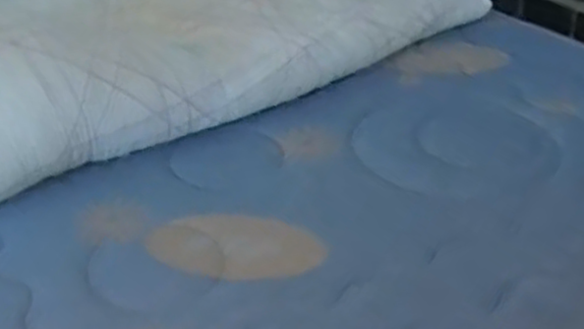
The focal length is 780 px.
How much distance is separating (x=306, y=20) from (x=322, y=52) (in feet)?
0.412

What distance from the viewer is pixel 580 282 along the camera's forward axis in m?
1.278

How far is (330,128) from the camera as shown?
5.436 ft

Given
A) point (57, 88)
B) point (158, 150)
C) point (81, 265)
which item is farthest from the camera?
point (158, 150)

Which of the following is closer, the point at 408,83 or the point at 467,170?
the point at 467,170

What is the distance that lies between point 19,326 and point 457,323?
644 millimetres

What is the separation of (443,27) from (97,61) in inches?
35.96

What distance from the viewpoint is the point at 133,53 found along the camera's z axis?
1.524 m

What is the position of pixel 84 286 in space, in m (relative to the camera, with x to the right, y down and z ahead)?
(-0.326, 0.193, 1.200)

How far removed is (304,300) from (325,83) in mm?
681

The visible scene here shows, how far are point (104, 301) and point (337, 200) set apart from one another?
0.487 metres

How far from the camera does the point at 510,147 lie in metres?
1.595

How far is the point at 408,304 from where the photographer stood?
4.017 feet

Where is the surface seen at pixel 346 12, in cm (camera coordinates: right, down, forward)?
(12.7, -36.4, 191.0)

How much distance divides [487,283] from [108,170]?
70.6cm

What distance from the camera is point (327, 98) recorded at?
174.3cm

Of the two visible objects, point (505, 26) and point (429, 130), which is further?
point (505, 26)

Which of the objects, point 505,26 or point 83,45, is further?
point 505,26

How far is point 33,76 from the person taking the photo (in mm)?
1408

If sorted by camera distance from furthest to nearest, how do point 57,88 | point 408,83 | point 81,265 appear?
1. point 408,83
2. point 57,88
3. point 81,265

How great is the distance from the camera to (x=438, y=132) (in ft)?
5.392

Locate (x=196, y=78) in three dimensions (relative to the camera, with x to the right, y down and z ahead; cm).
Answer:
(-19.1, -17.2, 154.6)

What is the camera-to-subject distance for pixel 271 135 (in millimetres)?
1638
